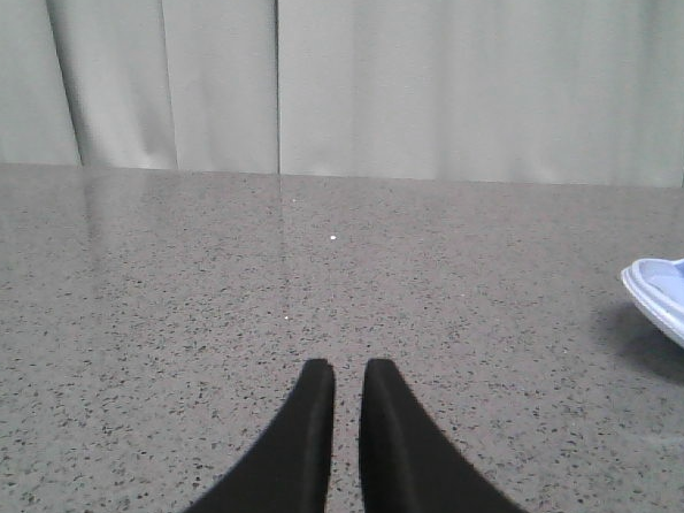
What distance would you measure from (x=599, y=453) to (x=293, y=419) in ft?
0.65

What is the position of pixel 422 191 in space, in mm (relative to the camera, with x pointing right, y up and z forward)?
(84, 68, 589)

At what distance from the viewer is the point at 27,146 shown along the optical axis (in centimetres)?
66.9

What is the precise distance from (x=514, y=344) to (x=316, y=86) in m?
0.39

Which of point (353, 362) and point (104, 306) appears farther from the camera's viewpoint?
point (104, 306)

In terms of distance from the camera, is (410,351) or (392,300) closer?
(410,351)

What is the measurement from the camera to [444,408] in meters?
0.26

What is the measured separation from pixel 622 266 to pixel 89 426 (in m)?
0.36

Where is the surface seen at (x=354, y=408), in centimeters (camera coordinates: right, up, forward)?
(0.6, -7.0, 26.3)

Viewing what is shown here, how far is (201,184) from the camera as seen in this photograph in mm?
608

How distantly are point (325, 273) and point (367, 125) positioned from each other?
26.6 centimetres

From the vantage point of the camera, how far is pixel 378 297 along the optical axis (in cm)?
36.6

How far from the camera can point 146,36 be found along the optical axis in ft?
1.98

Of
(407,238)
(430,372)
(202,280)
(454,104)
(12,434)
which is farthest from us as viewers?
(454,104)

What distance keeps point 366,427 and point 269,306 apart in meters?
0.26

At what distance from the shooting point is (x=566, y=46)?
1.860ft

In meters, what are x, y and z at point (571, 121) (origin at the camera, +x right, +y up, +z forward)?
(0.243, 0.143, 0.594)

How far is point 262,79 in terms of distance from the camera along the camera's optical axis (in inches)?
23.90

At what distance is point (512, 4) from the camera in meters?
0.56

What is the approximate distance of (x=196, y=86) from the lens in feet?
2.02

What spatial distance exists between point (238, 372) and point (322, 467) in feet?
0.73

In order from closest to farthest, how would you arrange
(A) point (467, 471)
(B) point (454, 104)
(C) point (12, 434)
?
(A) point (467, 471)
(C) point (12, 434)
(B) point (454, 104)

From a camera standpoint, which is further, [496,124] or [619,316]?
[496,124]
